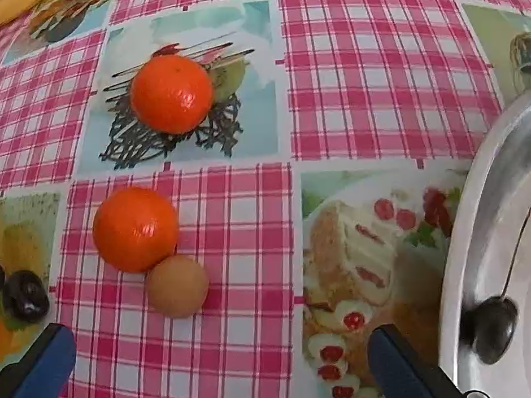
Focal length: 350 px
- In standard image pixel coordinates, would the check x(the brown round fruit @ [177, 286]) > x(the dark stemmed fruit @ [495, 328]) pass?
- No.
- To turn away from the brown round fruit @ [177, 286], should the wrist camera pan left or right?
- Right.
